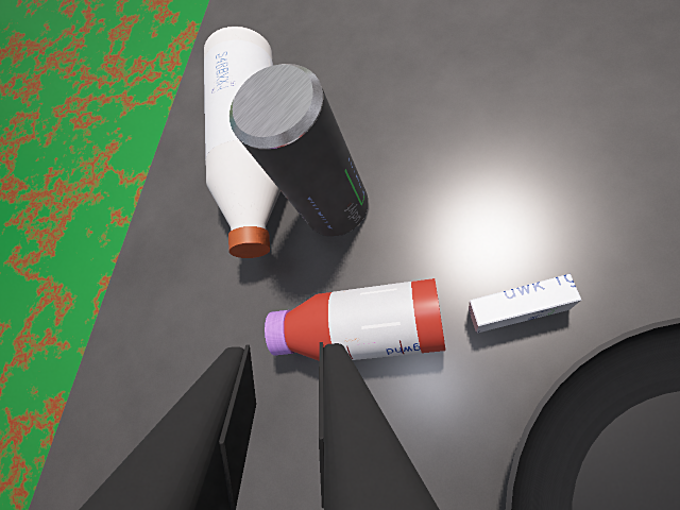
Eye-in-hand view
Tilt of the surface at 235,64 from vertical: 71°
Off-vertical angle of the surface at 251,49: 45°
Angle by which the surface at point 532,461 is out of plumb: 50°
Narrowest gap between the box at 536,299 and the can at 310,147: 10.2 cm
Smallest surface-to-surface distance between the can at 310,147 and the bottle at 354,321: 5.0 cm
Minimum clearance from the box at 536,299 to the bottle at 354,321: 1.9 cm
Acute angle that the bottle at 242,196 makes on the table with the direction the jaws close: 85°
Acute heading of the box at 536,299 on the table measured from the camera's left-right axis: 12°
